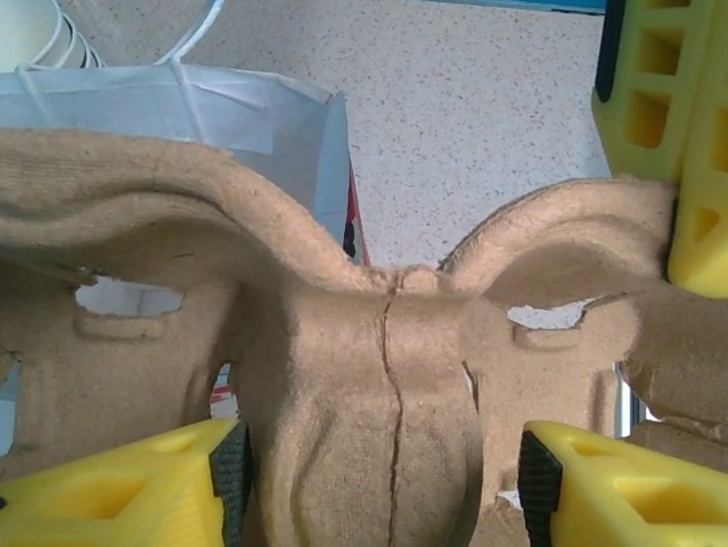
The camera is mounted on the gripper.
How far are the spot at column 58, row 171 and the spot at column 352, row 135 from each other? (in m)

0.461 metres

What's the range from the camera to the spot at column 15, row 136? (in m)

0.075 metres

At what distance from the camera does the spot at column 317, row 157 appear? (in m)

0.230 metres

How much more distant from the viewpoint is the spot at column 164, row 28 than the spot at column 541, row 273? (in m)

0.487 metres

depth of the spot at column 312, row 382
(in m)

0.085 metres

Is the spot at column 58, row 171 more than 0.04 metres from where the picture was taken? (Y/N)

Y

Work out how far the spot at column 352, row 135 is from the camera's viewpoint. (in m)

0.518 metres

